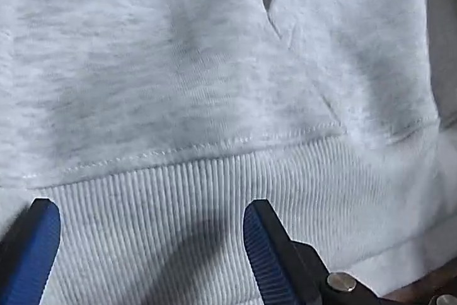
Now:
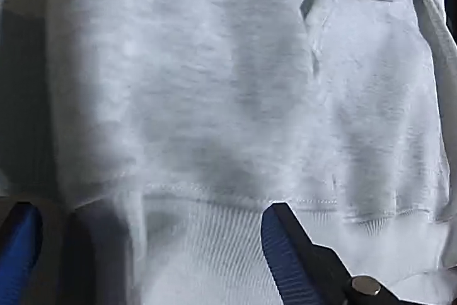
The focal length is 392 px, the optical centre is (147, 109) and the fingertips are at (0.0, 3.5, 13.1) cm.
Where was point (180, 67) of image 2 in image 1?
[108, 46]
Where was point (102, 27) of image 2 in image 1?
out of view
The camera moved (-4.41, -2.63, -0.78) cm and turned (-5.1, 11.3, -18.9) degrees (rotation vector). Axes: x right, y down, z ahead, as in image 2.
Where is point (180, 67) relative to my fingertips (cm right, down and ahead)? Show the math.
In image 1: (108, 46)
Lens distortion: small
Without the rotation = (108, 46) rotated by (5.1, -11.3, 18.9) degrees = (57, -16)
Shift in x = 57 - 180 = -123 px
Pixels from centre = 57 - 147 = -90 px
Depth = (focal length × move right - pixels from centre × move ahead) / shift = (392 × (-4.41) - (-90) × (-0.78)) / (-123) = (-1728.72 - 70.2) / (-123) = -1798.92 / (-123) = 14.6 cm
Right of the camera = (x - centre x) × depth / focal length = (180 - 147) × 14.6 / 392 = 1.2 cm
Down from the camera = (y - centre y) × depth / focal length = (67 - 109) × 14.6 / 392 = -1.6 cm
From the fingertips = (right, down, depth) - fingertips = (1.2, -1.6, 14.6) - (0.0, 3.5, 13.1) = (1.2, -5.1, 1.5) cm
Would the fingertips close on that exact spot? no
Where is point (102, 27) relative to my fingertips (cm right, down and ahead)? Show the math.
In image 1: out of view, so can't triangulate
Estimated depth ≈ 12.1 cm
Right of the camera = (x - centre x) × depth / focal length = (102 - 147) × 12.1 / 392 = -1.4 cm
Down from the camera = (y - centre y) × depth / focal length = (27 - 109) × 12.1 / 392 = -2.5 cm
From the fingertips = (right, down, depth) - fingertips = (-1.4, -2.5, 12.1) - (0.0, 3.5, 13.1) = (-1.4, -6.0, -1.0) cm
Would the fingertips close on that exact spot? no
